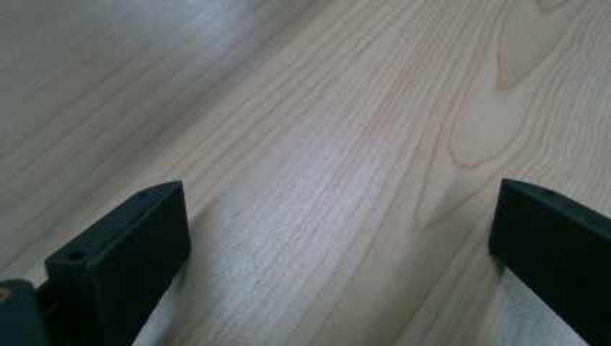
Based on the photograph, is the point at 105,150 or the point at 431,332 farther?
the point at 105,150

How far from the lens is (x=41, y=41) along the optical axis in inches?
5.58

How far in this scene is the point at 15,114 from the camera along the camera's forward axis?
0.123m

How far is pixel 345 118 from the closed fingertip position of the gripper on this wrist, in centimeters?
2.9

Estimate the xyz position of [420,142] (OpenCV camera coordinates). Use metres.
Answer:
(0.042, -0.011, 0.114)

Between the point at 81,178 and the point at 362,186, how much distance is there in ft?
0.322

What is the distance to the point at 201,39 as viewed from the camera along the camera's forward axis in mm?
141

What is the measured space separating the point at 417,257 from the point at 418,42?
95 millimetres

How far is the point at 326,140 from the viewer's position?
0.377 feet

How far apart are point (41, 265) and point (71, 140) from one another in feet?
0.153

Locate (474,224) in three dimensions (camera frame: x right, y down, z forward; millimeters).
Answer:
(54, 16, 100)

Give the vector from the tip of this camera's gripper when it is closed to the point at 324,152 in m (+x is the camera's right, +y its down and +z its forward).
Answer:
(-0.003, -0.015, -0.001)

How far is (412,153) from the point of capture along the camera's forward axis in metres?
0.112

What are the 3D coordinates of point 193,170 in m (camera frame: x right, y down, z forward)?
(-0.039, -0.001, 0.110)

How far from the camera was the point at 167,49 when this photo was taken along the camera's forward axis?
0.453 feet

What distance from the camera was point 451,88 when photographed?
12.6cm

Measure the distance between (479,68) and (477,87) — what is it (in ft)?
0.035

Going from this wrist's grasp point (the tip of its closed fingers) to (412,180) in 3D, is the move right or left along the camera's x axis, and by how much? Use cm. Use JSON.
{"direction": "right", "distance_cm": 2.7}

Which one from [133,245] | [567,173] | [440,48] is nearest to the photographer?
[133,245]

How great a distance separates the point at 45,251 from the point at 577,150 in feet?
0.601

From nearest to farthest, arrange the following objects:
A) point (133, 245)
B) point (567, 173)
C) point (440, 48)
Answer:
point (133, 245), point (567, 173), point (440, 48)

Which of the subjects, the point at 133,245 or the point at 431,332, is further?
the point at 431,332

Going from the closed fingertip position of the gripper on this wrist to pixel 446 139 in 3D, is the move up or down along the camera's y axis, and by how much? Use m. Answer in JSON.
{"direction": "up", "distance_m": 0.020}

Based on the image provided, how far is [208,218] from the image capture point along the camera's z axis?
10.2 centimetres

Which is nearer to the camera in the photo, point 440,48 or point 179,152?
point 179,152

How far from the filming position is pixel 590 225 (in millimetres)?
61

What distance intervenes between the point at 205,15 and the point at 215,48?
0.079ft
